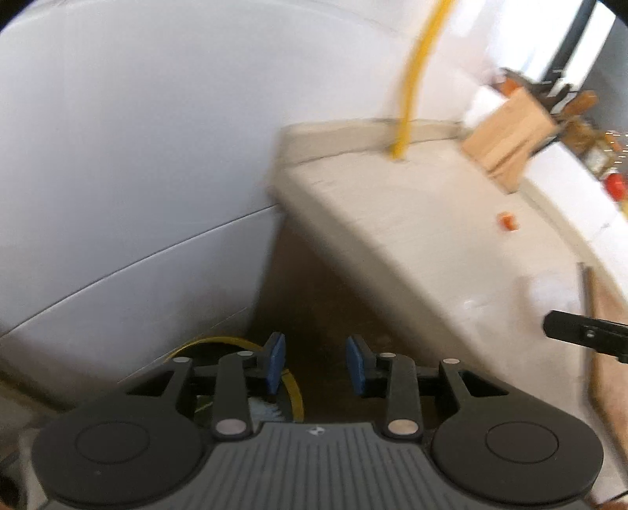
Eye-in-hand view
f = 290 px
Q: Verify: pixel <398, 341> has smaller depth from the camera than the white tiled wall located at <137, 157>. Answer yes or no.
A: No.
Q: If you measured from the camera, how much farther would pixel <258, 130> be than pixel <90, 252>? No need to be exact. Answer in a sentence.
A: From the camera, pixel <258, 130> is more distant than pixel <90, 252> by 5 cm.
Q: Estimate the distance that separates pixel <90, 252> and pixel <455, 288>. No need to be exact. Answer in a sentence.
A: The 3D distance between pixel <90, 252> and pixel <455, 288> comes to 33 cm.
